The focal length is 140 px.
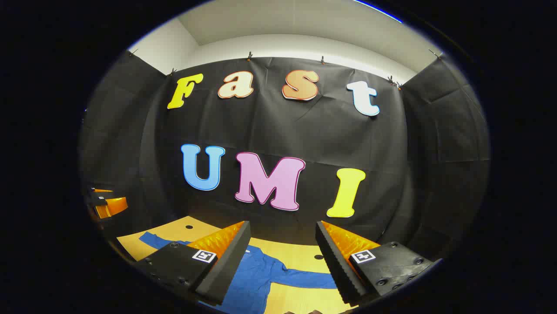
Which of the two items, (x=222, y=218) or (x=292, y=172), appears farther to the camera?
(x=222, y=218)

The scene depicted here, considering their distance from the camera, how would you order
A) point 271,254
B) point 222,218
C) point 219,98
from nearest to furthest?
point 271,254, point 219,98, point 222,218

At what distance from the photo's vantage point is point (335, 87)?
1.977 feet

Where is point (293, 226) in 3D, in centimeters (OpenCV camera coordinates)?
(7.6, 41.3, 69.3)

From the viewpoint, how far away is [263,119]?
2.137 feet

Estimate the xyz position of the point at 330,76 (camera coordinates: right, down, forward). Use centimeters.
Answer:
(28.7, -52.7, 60.6)

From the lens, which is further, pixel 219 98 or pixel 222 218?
pixel 222 218

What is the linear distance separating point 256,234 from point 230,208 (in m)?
0.25

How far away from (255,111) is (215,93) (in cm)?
31.2

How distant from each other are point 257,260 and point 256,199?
0.38 meters

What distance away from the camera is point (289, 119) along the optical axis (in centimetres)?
63.6

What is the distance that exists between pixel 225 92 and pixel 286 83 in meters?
0.35

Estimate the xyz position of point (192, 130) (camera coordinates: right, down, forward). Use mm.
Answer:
(-523, -207, 703)

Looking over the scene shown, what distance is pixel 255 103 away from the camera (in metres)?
0.65

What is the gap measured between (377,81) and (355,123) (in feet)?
1.41

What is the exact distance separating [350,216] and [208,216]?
2.916 ft

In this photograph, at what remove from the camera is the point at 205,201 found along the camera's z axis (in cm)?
75.9

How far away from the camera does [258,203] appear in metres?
0.70

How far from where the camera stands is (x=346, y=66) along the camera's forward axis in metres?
0.59

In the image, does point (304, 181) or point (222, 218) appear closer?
point (304, 181)

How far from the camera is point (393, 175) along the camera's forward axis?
1.914 ft

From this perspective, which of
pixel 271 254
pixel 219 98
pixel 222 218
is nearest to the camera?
pixel 271 254

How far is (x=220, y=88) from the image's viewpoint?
676 mm
